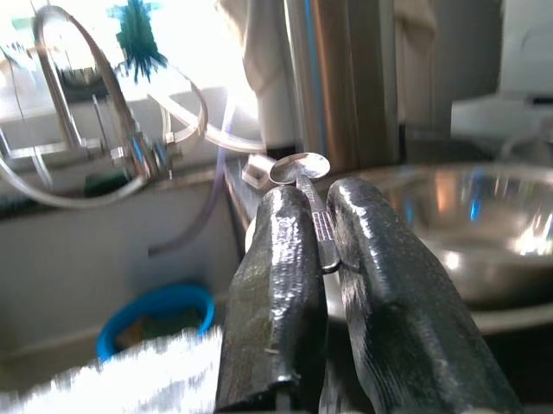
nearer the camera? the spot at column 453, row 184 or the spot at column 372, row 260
the spot at column 372, row 260
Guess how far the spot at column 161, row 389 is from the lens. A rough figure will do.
0.12 meters
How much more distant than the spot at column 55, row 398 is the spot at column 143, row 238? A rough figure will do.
0.42 meters
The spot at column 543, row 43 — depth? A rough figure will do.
0.41 meters
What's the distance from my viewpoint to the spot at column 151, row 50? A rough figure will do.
0.37 meters
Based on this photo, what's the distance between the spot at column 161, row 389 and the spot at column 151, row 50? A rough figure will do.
0.35 meters
